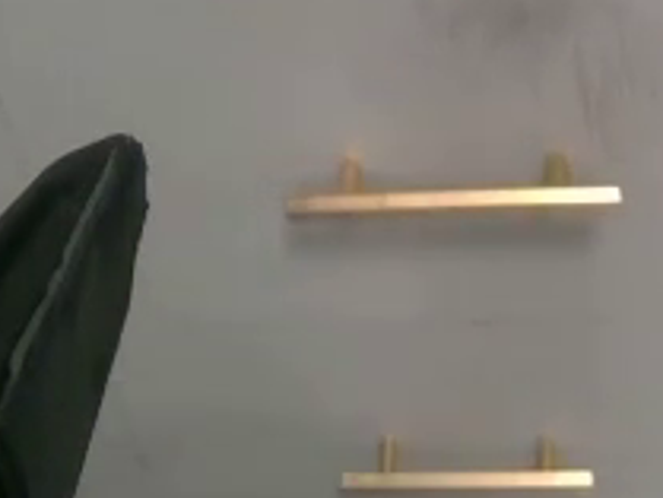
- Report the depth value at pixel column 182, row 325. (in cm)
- Depth: 56.6 cm.
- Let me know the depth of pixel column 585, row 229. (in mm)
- The camera is 488 mm from pixel column 585, row 229.
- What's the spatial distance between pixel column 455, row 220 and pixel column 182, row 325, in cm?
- Straight line: 16.5 cm.
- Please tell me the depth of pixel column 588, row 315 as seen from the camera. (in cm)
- 53.0 cm, roughly.
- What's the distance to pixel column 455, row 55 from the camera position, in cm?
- The depth is 42.3 cm.
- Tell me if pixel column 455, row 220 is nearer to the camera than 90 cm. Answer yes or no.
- yes
